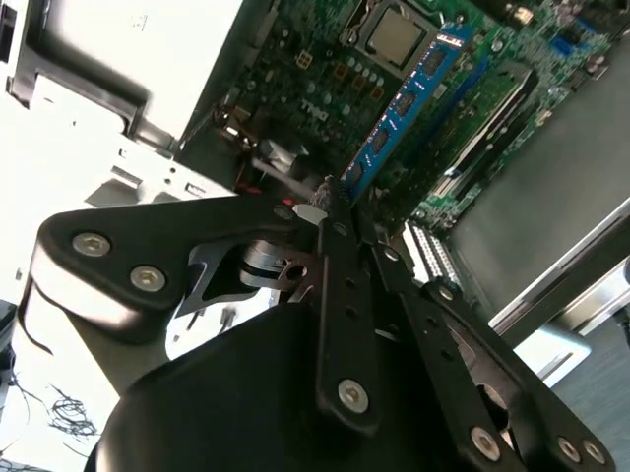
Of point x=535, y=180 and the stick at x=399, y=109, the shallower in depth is the stick at x=399, y=109.
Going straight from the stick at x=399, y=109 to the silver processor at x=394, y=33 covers 19.1 centimeters.
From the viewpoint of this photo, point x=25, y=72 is 18.5 centimeters away.
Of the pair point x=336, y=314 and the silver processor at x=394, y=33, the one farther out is the silver processor at x=394, y=33.
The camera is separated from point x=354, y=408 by 6.4 centimeters.
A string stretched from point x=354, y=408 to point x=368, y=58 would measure 30.9 centimeters.
